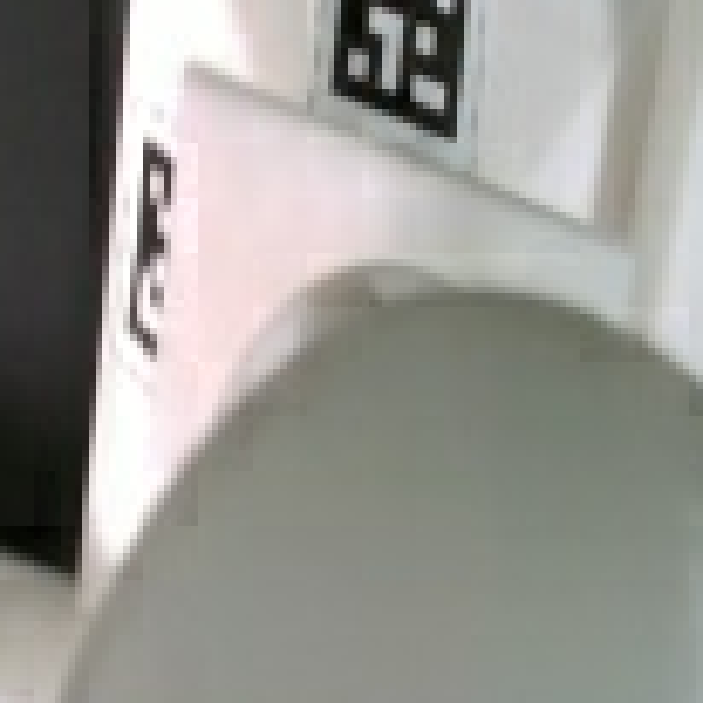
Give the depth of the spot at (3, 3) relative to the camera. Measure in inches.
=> 7.4in
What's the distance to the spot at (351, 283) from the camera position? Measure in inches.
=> 5.0in
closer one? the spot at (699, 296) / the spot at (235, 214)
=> The spot at (235, 214)
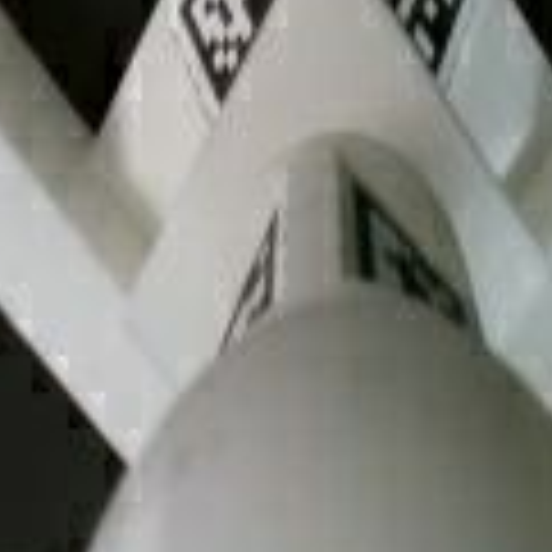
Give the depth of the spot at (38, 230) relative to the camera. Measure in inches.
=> 6.5in
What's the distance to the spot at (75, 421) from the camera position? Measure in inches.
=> 8.4in
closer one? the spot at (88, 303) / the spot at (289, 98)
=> The spot at (289, 98)
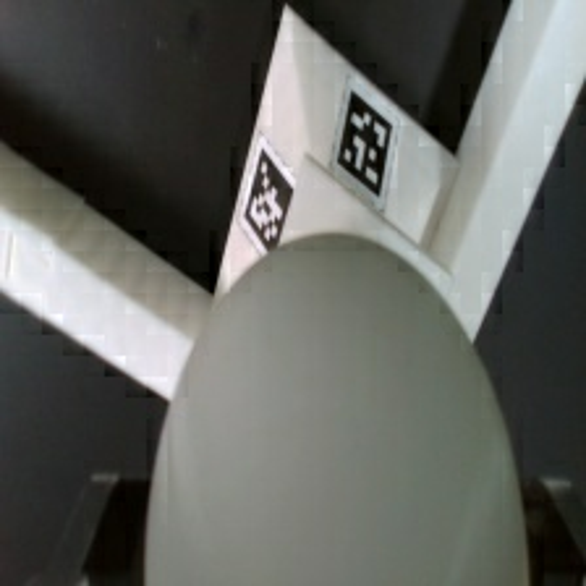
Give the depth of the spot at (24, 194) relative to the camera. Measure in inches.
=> 7.1in
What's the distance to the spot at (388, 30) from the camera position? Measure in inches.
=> 7.2in
